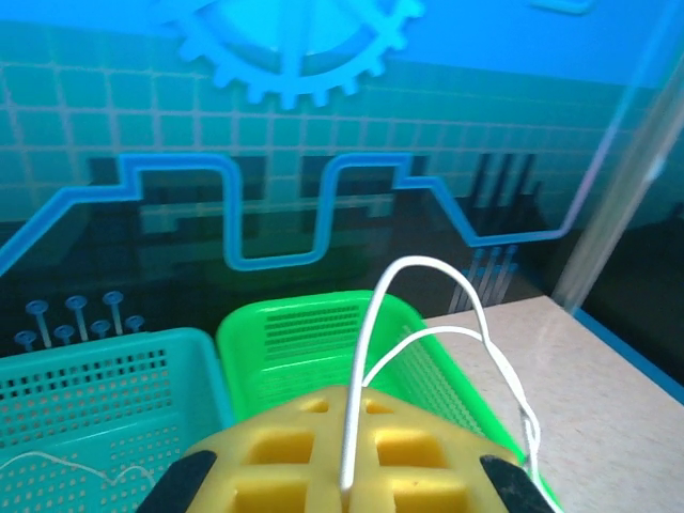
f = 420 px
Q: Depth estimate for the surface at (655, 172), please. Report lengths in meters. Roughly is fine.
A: ~0.68 meters.
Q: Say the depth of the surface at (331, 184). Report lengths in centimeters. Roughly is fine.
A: ~51 centimeters.
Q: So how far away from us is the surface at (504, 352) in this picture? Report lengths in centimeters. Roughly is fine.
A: ~67 centimeters.
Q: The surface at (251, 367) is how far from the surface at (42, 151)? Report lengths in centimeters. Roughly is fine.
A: ~33 centimeters.
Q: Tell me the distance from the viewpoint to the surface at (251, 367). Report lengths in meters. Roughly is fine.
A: ~0.55 meters.
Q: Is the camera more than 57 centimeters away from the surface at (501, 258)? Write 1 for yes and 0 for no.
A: 1
